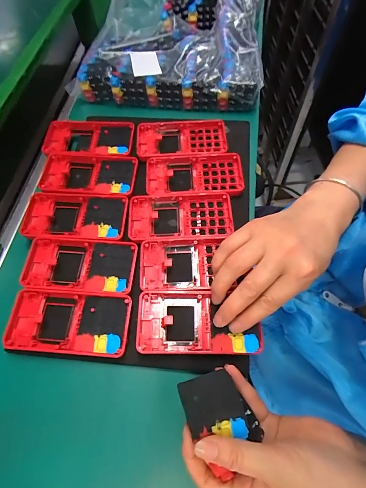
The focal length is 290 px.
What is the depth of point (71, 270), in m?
0.322
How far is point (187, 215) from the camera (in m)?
0.342
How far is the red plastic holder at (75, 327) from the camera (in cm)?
30.4
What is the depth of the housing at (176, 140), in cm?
40.4
